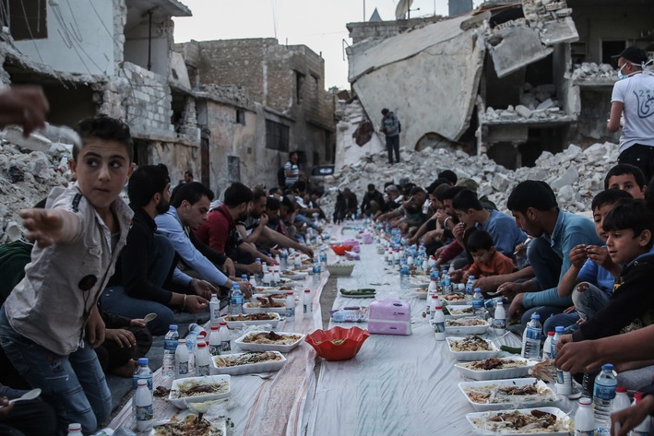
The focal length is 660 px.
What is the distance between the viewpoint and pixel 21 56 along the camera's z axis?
50.3ft

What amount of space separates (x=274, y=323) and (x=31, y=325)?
2399 millimetres

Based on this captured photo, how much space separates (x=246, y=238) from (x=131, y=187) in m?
3.66

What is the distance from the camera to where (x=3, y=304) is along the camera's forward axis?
3632 mm

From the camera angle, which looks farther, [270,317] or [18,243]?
[270,317]

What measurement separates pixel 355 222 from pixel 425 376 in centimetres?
1423

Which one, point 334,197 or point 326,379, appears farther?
point 334,197

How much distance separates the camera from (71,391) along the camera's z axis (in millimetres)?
3520

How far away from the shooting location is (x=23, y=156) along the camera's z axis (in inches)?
487

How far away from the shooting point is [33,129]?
1.99m

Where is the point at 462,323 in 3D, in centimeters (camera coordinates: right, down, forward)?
(108, 84, 518)

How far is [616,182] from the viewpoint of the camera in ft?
16.7

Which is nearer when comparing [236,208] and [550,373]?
[550,373]

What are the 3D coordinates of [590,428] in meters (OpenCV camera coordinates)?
(1.16, 0.92, 2.79)

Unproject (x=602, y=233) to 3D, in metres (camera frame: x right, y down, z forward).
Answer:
(1.69, 0.10, 3.96)

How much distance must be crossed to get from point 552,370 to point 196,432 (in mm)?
2028

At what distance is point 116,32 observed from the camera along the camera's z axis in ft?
59.9

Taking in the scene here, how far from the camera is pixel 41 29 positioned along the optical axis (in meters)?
18.3

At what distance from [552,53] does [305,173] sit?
12584 mm

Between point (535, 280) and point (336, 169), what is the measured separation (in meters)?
21.2

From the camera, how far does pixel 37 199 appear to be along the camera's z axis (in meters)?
11.5

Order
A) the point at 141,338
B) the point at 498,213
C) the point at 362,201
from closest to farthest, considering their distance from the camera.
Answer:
the point at 141,338
the point at 498,213
the point at 362,201

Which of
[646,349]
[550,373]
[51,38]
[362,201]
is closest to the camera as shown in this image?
[646,349]
